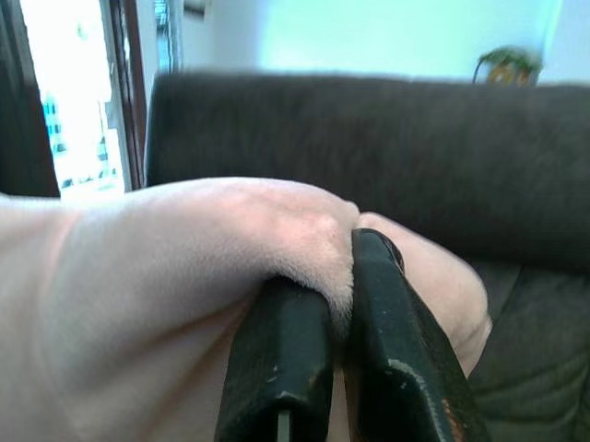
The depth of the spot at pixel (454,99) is 47 cm.
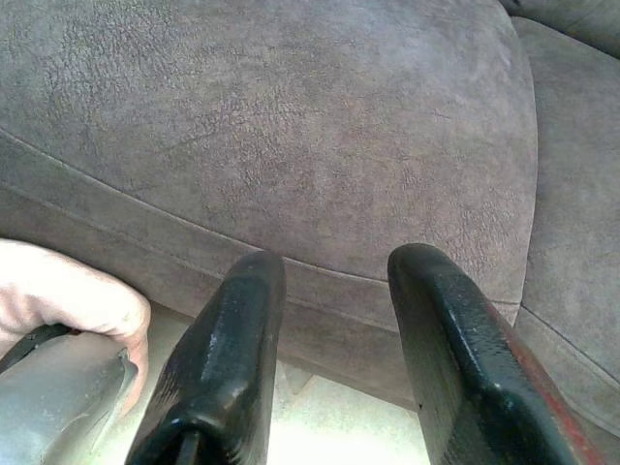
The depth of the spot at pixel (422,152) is 27 cm.
